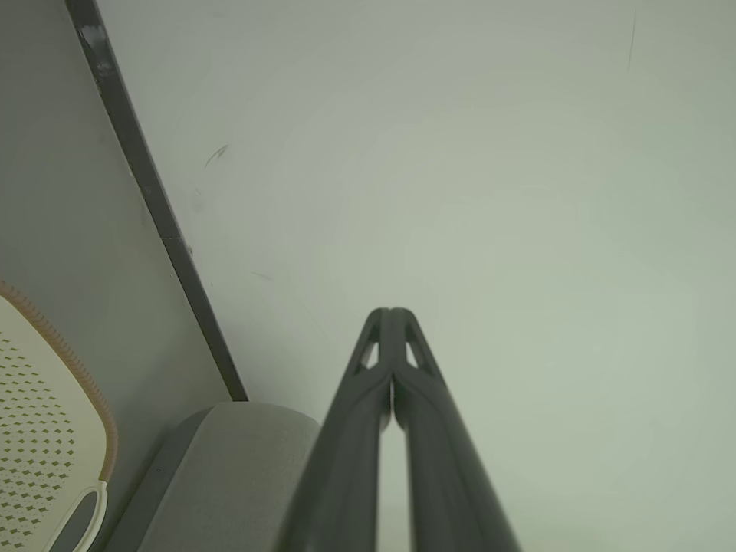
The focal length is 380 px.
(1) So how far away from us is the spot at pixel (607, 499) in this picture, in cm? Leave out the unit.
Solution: 89.0
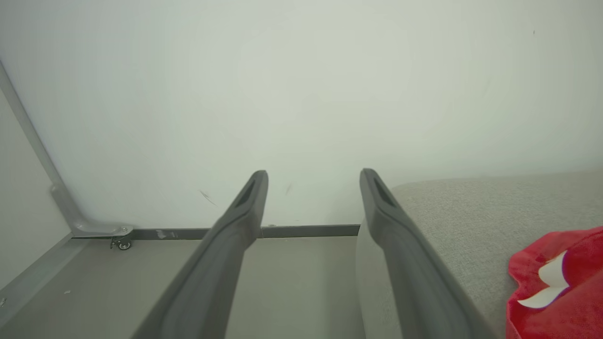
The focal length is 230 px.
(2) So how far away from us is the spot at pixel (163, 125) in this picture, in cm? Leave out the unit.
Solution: 65.1
